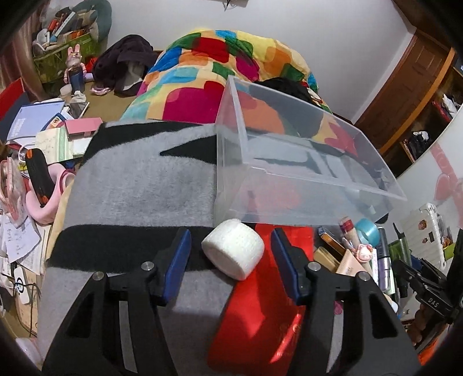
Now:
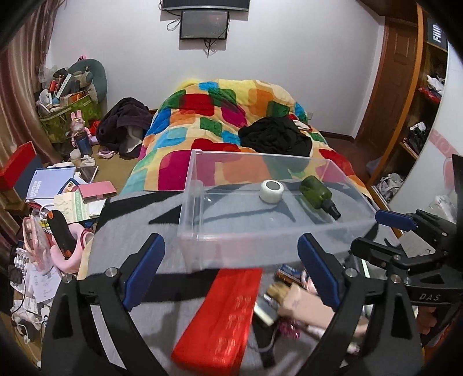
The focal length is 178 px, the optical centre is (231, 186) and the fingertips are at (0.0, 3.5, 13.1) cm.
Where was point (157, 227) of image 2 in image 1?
[172, 160]
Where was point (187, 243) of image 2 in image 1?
[245, 173]
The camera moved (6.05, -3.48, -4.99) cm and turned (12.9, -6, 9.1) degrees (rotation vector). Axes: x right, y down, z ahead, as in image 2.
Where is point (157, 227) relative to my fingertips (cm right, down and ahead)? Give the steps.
Same point in image 1: (172, 160)
Lens distortion: too large to triangulate
Estimated depth ≈ 22.0 cm
Right of the camera ≈ -10.0 cm
Down from the camera ≈ 5.5 cm
From the fingertips = (right, down, depth) − fingertips = (-10.0, 5.5, 22.0) − (0.0, 3.5, 13.1) = (-10.0, 2.0, 8.9) cm
Is that point where the fingertips would close? no
